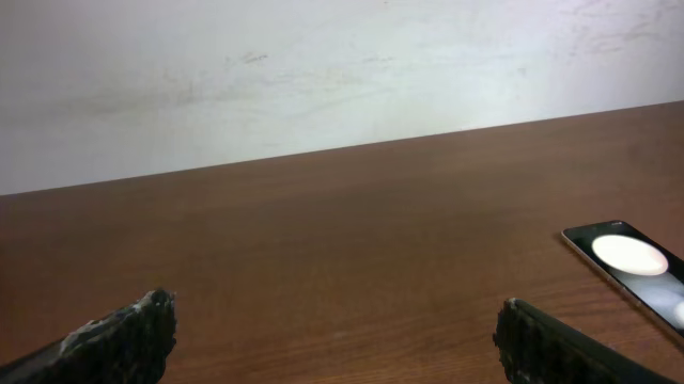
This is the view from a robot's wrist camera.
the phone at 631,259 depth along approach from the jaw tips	19.4 centimetres
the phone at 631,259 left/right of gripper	right
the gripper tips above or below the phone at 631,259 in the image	below
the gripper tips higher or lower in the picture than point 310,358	higher
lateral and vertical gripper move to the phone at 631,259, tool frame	right 27.4 centimetres; down 12.8 centimetres
